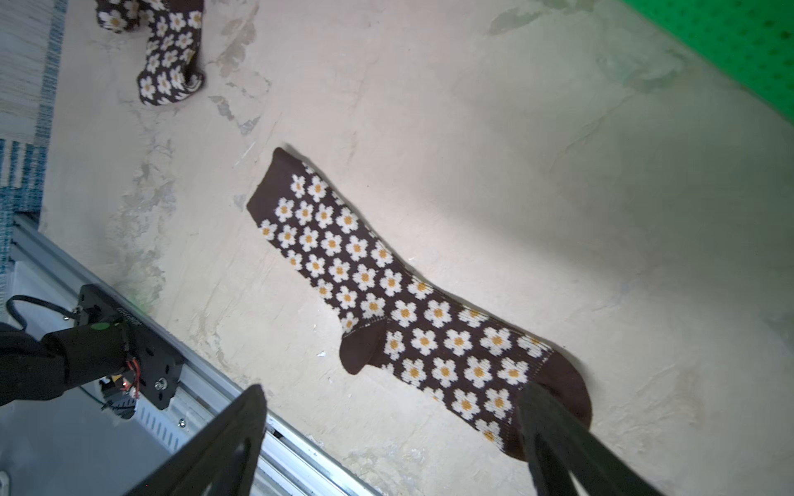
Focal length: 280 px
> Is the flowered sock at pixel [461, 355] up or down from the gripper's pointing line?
down
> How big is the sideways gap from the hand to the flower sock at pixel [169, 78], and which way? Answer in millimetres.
233 millimetres to the left
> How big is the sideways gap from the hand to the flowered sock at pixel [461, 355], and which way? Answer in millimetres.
54 millimetres to the right
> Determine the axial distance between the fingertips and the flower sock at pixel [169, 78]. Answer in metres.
0.266 metres
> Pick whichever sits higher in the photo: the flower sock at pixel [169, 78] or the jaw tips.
the flower sock at pixel [169, 78]
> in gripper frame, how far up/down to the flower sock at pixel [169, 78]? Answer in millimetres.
104 millimetres up
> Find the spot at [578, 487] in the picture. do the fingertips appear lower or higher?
higher
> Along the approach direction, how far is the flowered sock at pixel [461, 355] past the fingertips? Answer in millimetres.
99 millimetres
